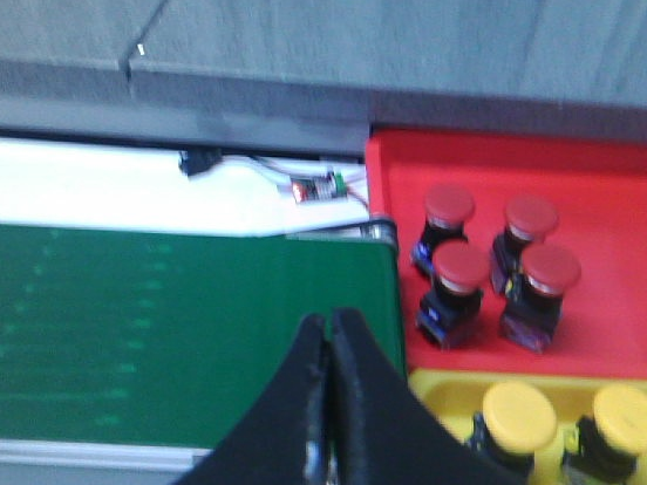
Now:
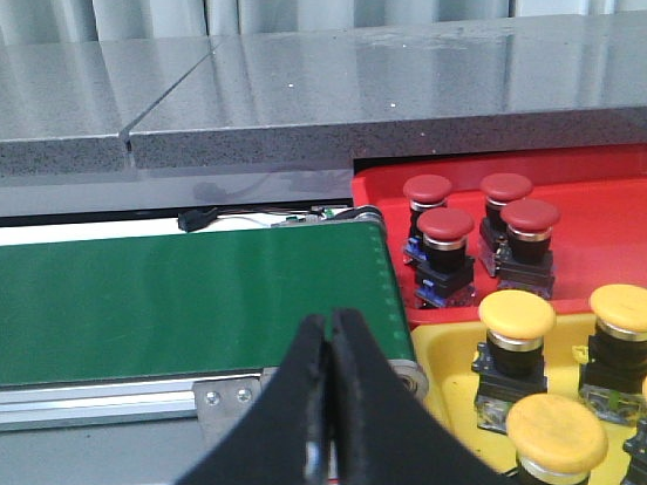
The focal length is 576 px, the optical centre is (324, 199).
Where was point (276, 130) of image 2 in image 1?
[292, 83]
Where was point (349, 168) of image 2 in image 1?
[366, 125]
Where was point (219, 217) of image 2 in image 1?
[223, 157]
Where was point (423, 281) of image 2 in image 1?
[428, 309]
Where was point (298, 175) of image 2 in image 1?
[310, 125]
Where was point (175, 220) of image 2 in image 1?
[176, 158]
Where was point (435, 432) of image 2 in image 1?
on the gripper
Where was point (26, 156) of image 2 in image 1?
[13, 73]
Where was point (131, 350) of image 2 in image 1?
[134, 406]
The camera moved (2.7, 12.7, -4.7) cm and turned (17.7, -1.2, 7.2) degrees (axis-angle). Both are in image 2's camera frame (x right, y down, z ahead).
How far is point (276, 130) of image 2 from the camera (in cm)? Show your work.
Match in image 1: (292, 83)
Lens distortion: small
Corrected for the turn = (292, 83) rotated by (-17.7, 1.2, -7.2) degrees = (302, 266)
Disparity in y = 266 - 130 = 136 px
Pixels from centre = 266 - 199 = 67 px
Depth = (focal length * move down - pixels from centre * move ahead) / disparity = (576 * 12.7 - 67 * (-4.7)) / 136 = (7315.2 - (-314.9)) / 136 = 7630.1 / 136 = 56.1 cm
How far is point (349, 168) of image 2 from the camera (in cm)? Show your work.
Match in image 1: (366, 125)
Lens distortion: small
Corrected for the turn = (366, 125) rotated by (-17.7, 1.2, -7.2) degrees = (380, 299)
Disparity in y = 299 - 168 = 131 px
Pixels from centre = 299 - 199 = 100 px
Depth = (focal length * move down - pixels from centre * move ahead) / disparity = (576 * 12.7 - 100 * (-4.7)) / 131 = (7315.2 - (-470)) / 131 = 7785.2 / 131 = 59.4 cm
